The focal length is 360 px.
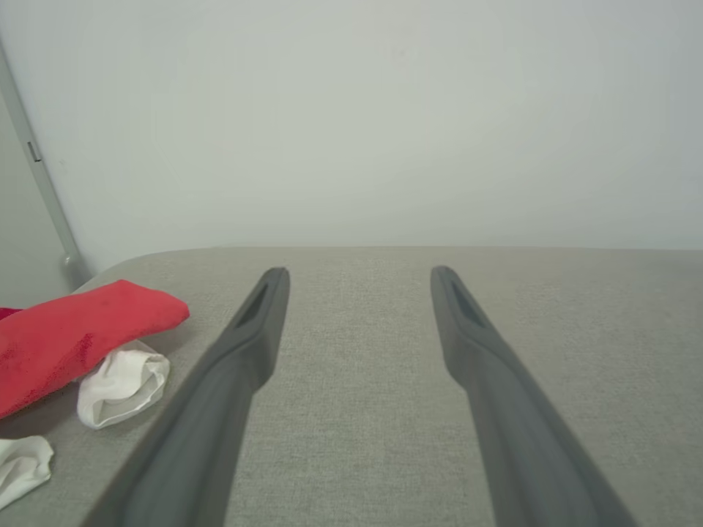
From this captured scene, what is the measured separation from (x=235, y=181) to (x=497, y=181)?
47.8 cm

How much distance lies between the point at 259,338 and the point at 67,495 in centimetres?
23.3

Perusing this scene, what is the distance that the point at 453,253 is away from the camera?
18.24 inches

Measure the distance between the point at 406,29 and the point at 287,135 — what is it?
25.4cm

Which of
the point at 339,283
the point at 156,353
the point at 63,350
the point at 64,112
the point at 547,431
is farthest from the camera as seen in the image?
the point at 64,112

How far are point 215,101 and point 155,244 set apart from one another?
1.055ft

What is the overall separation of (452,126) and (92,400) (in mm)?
583

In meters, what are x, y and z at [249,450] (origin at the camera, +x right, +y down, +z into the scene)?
(-0.065, 0.119, 0.231)

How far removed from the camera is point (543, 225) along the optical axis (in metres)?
0.66

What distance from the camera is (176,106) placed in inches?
23.98

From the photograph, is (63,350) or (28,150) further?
(28,150)

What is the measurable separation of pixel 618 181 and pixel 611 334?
44.7 cm

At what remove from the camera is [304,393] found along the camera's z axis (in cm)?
26.6

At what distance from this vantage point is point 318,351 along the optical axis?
303mm

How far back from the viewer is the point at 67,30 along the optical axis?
56.4cm

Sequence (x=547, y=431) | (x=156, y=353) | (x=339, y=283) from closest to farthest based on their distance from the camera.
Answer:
1. (x=547, y=431)
2. (x=156, y=353)
3. (x=339, y=283)

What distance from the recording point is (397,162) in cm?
62.3

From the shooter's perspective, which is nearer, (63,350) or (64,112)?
(63,350)

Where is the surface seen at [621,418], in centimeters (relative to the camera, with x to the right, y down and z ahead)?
(18.6, 10.7, 23.4)

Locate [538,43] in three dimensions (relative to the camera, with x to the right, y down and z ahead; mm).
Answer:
(290, -343, 521)

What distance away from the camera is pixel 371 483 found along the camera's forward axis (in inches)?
8.28

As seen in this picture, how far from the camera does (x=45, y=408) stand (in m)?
0.27

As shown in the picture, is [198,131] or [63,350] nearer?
[63,350]
